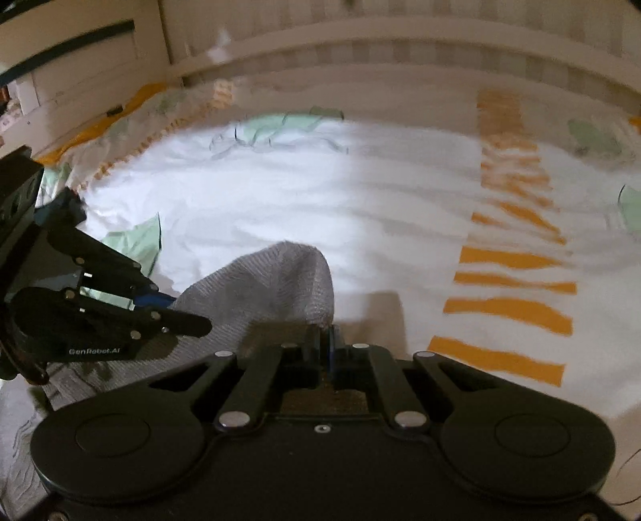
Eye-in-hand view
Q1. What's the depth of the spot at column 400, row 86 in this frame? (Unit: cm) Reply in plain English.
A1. The distance from the camera to the spot at column 400, row 86 is 56 cm.

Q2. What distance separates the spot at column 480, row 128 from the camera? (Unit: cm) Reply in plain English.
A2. The spot at column 480, row 128 is at a depth of 40 cm.

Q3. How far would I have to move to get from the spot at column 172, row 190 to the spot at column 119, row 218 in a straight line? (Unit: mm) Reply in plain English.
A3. distance from the spot at column 172, row 190 to the spot at column 119, row 218 is roughly 104 mm

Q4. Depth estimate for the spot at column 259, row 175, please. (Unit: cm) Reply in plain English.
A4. The spot at column 259, row 175 is at a depth of 35 cm.

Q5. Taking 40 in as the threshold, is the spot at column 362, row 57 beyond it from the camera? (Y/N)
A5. N.

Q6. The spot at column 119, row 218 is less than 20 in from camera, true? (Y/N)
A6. Y.

